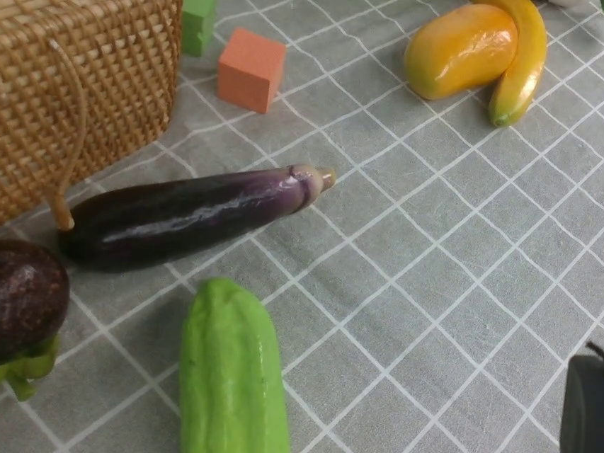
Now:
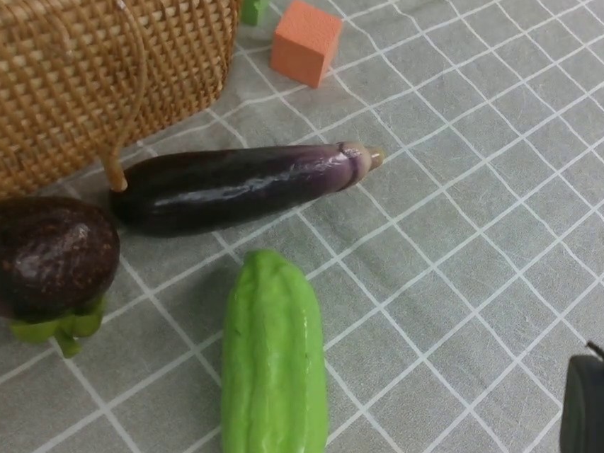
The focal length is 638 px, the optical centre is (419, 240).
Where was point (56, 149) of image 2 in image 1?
[0, 193]
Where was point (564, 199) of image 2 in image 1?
[518, 206]
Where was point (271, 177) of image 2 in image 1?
[220, 205]
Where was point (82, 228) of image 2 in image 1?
[28, 269]
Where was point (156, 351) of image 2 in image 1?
[113, 387]
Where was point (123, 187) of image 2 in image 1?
[70, 225]
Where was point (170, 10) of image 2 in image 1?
[106, 47]
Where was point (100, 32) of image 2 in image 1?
[36, 74]
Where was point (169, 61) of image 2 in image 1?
[110, 98]
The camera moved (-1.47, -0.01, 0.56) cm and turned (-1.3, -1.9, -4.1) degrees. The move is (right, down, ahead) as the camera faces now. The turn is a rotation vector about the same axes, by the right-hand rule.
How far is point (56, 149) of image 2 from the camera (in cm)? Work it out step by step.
In image 1: (0, 193)
Lens distortion: small
Without the rotation = (0, 193) rotated by (1.3, 1.9, 4.1) degrees = (33, 151)
Shift in x = 33 - 56 = -23 px
Pixels from centre = 33 - 419 = -386 px
Depth = (focal length * move right - pixels from centre * move ahead) / shift = (638 * (-1.47) - (-386) * 0.56) / (-23) = (-937.86 - (-216.16)) / (-23) = -721.7 / (-23) = 31.4 cm
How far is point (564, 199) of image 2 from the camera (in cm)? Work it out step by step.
In image 1: (518, 206)
Lens distortion: small
Without the rotation = (518, 206) rotated by (1.3, 1.9, 4.1) degrees = (543, 199)
Shift in x = 543 - 564 = -21 px
Pixels from centre = 543 - 419 = 124 px
Depth = (focal length * move right - pixels from centre * move ahead) / shift = (638 * (-1.47) - 124 * 0.56) / (-21) = (-937.86 - 69.44) / (-21) = -1007.3 / (-21) = 48.0 cm
